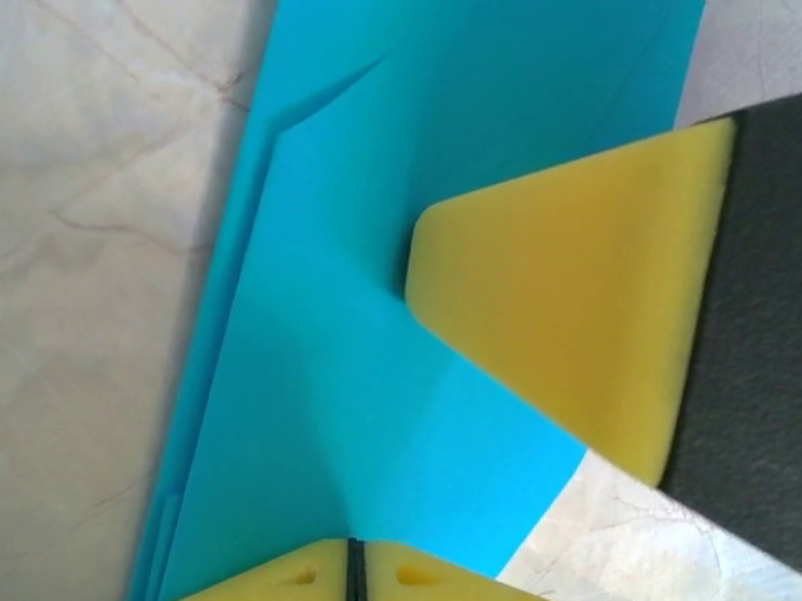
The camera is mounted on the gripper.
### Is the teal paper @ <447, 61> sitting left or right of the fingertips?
Right.

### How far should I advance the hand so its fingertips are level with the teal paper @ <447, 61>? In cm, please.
Approx. 2.6 cm.

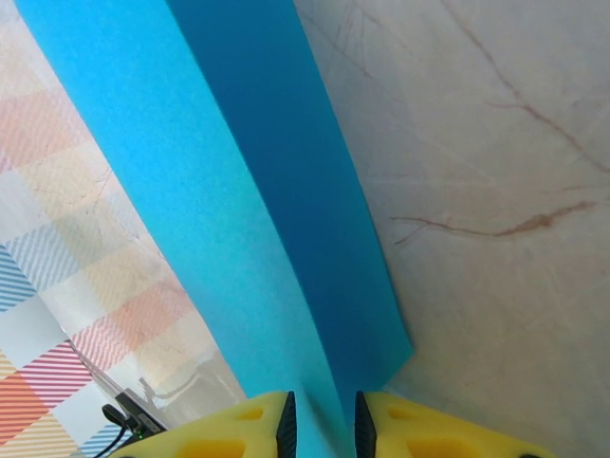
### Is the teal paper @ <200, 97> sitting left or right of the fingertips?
Left.

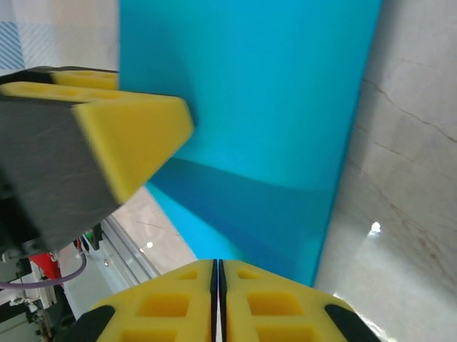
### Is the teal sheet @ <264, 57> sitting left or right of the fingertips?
Right.

